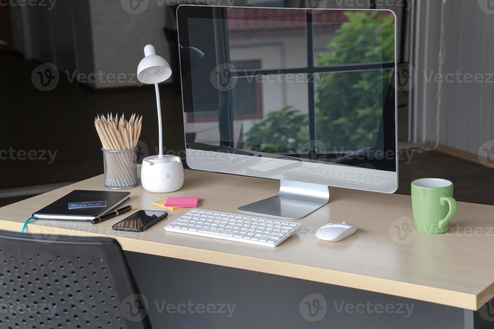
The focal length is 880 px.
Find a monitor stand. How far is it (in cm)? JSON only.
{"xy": [291, 201], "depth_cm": 190.2}
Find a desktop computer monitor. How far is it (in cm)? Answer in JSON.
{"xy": [291, 99], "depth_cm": 183.2}
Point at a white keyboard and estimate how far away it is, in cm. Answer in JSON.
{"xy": [234, 227], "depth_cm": 172.5}
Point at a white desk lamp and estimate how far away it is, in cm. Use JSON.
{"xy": [158, 164], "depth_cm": 200.1}
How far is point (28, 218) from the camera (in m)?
1.85
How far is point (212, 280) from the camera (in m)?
2.11
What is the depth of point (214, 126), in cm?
197.7
